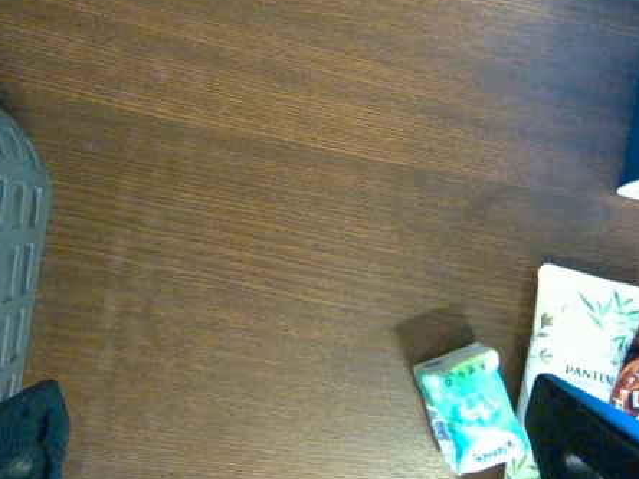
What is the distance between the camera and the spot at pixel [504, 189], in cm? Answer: Looks like 34.0cm.
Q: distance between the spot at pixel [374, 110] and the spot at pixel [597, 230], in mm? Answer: Roughly 188mm.
